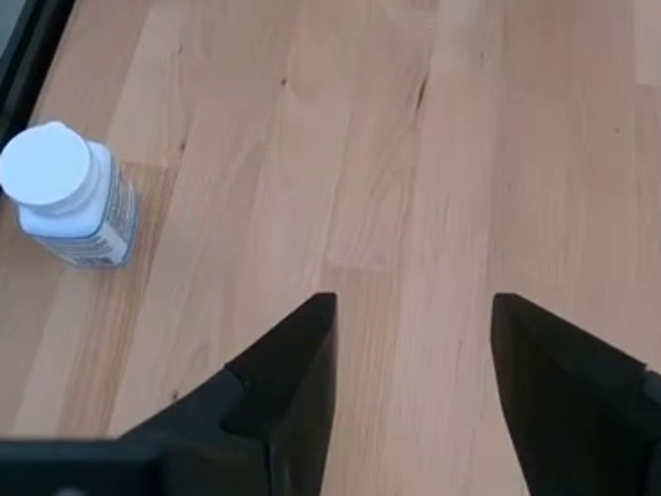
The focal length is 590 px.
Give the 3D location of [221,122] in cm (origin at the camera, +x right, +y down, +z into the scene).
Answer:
(-6.6, -7.7, 36.7)

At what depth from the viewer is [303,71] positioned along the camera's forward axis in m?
0.381

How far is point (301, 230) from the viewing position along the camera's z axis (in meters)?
0.348

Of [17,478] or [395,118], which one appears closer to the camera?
[17,478]

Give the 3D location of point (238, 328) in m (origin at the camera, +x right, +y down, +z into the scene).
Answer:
(-0.050, 0.044, 0.328)

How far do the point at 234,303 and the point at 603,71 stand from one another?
28.9 centimetres

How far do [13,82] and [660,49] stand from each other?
429 mm

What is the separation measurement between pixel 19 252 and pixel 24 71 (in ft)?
0.385

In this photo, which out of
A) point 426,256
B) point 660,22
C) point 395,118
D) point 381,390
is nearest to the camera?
point 381,390

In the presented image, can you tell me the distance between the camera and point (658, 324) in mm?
339

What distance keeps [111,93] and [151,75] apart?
27 millimetres

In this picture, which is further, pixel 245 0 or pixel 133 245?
pixel 245 0

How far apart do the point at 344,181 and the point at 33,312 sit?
187 millimetres

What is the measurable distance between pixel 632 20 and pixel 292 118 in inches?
10.07

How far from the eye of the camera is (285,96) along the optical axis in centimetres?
37.5

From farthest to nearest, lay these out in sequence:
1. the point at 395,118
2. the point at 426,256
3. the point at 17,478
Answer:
the point at 395,118
the point at 426,256
the point at 17,478

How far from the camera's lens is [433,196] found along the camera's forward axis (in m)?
0.358

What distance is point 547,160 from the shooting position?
0.370m

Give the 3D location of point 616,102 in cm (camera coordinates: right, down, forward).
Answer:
(19.2, -9.8, 38.6)

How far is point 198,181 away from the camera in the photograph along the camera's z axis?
0.354 m

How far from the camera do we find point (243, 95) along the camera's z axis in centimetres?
37.4

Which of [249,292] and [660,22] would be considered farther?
[660,22]

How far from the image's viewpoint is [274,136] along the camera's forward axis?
0.365 metres
